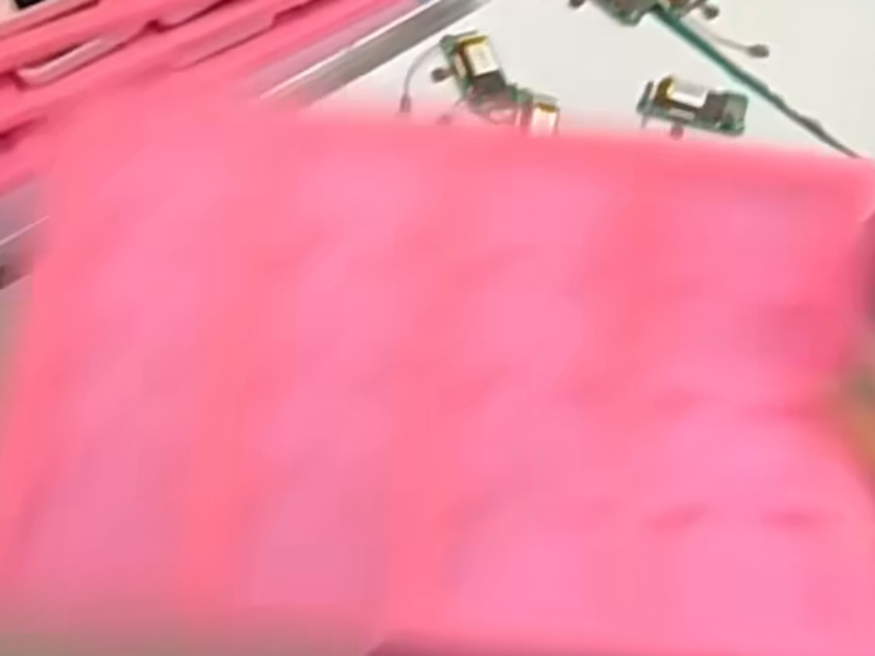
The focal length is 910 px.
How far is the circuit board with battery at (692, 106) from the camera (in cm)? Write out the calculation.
Opposite edges: (641, 95), (746, 120)
Actual size ~ 7.7 cm
Size in the image = sqrt((746 - 641)**2 + (120 - 95)**2) = 108 px
Distance from the camera = focal length * actual size / size in the image = 910 * 7.7 / 108 = 64.9 cm
